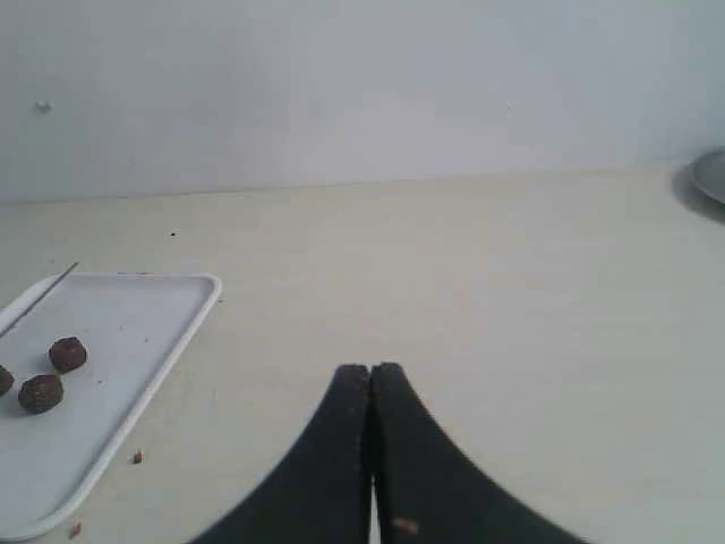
Along the optical axis, point <320, 75> is offset behind point <233, 280> by 8.9 cm.
The segment joining point <555, 484> and point <75, 330> has a length of 38.4 cm.
Point <536, 334> appears at a camera distance of 41.3 cm.
The distance between the lens and the tray near <136, 328> is 46.7 cm.
The Euclidean distance from the tray near <136, 328> to point <233, 280> measures 9.3 cm.
In this image, the depth of point <555, 484> is roughly 30.6 cm.
